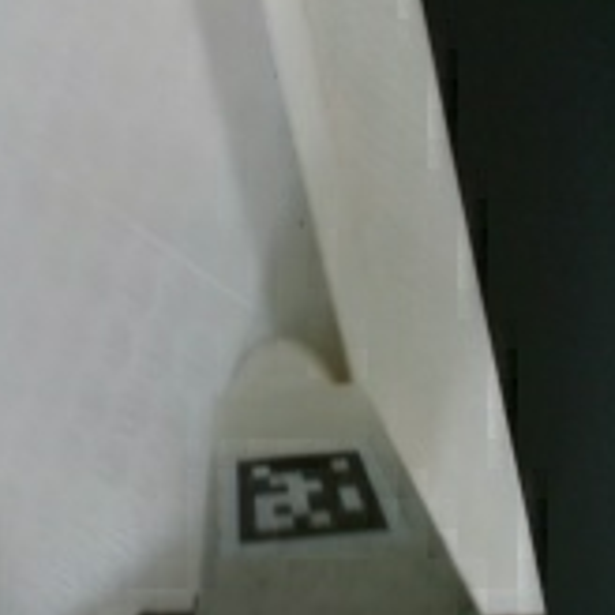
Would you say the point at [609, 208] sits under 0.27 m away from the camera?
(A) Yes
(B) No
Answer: A
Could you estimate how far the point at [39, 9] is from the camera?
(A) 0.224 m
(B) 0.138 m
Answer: B
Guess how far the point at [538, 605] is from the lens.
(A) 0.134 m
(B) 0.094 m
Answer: A
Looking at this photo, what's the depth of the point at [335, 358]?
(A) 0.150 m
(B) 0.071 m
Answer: A
